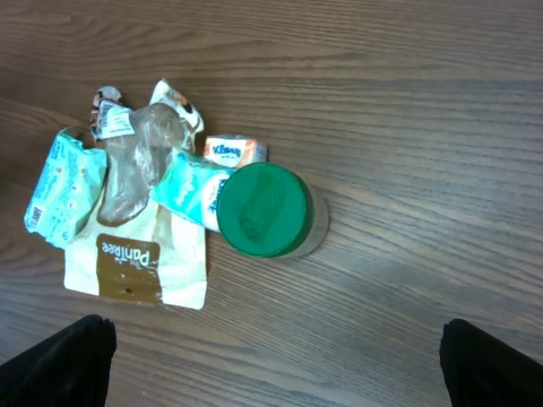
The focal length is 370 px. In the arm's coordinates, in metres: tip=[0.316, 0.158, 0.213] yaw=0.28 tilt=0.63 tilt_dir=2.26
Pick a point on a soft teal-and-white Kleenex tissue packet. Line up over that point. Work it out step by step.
Soft teal-and-white Kleenex tissue packet: pixel (69, 184)
Spot straight below the gripper: (359, 281)
Offset right in the image ≈ -0.292 m
Offset up in the image ≈ 0.091 m
Image right, in the arm's axes = (cos(yaw), sin(yaw)) = (cos(0.28), sin(0.28)) = (0.961, 0.276)
Image up, in the arm's axes = (-sin(yaw), cos(yaw)) = (-0.276, 0.961)
Move = offset right * image right + offset up * image up = -0.292 * (0.961, 0.276) + 0.091 * (-0.276, 0.961) = (-0.306, 0.007) m
Target = tip + move = (0.316, 0.158) + (-0.306, 0.007) = (0.010, 0.165) m
Length of the move = sqrt((-0.306)^2 + 0.007^2) = 0.306 m
Lined up to begin with (within 0.02 m)? 0.306 >= 0.02, so no
